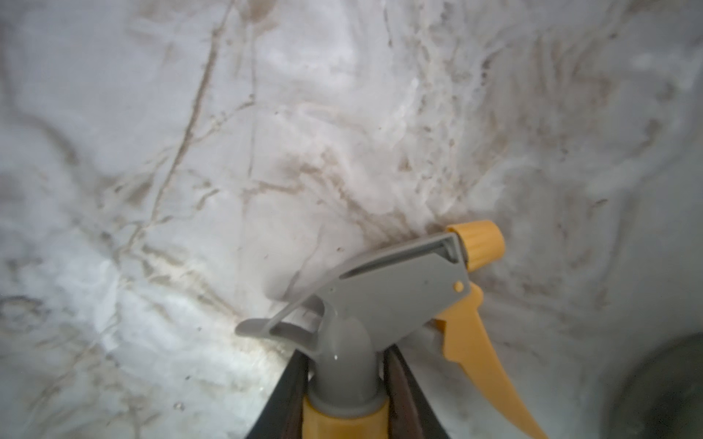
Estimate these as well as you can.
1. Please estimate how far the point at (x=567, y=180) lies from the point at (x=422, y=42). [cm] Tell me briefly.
roughly 7.3 cm
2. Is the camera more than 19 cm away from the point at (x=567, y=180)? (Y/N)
N
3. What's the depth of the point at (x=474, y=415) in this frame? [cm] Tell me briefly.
Depth: 10.0 cm.
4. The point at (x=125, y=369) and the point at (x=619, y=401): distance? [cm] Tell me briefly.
About 19.7 cm, straight-line.
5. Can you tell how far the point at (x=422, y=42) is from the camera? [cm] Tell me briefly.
Its depth is about 9.0 cm.
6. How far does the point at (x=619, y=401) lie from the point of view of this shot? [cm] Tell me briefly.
Depth: 9.7 cm.
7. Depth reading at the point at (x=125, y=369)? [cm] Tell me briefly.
Depth: 9.9 cm.
